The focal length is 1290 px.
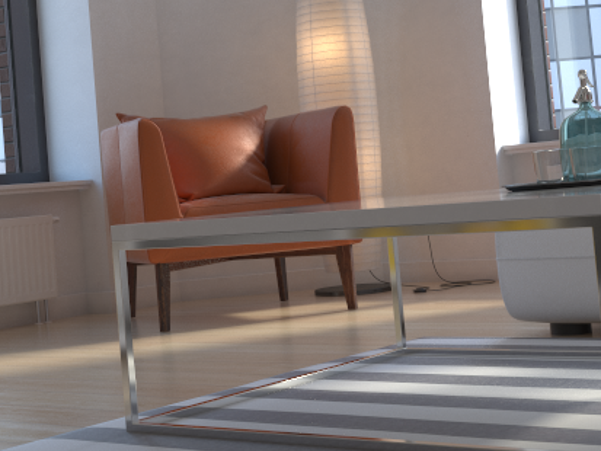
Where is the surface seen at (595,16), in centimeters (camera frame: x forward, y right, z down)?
(602, 137, -97)

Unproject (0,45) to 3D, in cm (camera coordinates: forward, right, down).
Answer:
(589, -139, -83)

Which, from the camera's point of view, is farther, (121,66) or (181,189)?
(121,66)

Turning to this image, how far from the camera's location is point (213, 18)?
241 inches

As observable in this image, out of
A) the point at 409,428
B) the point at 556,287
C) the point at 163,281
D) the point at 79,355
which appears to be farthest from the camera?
the point at 163,281

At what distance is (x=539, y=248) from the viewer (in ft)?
12.3

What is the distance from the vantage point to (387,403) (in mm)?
2841

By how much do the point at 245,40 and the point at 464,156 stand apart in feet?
3.87

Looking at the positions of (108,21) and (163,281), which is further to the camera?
(108,21)

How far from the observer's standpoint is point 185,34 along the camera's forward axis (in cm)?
610

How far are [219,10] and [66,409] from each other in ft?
10.8

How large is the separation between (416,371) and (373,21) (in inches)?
126

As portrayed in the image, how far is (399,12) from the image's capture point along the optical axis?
240 inches

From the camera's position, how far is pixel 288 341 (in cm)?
421

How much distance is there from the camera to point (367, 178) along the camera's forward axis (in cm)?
572

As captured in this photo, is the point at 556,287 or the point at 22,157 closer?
the point at 556,287

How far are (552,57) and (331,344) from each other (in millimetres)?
2646

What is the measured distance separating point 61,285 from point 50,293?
204mm

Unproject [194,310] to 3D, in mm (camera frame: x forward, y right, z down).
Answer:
(5567, -458, 363)

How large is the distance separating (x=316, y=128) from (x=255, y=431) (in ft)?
8.80

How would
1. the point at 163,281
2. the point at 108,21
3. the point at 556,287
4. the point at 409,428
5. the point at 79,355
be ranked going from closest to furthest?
the point at 409,428 → the point at 556,287 → the point at 79,355 → the point at 163,281 → the point at 108,21

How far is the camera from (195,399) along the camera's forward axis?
311 cm

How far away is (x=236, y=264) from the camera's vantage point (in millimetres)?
6154
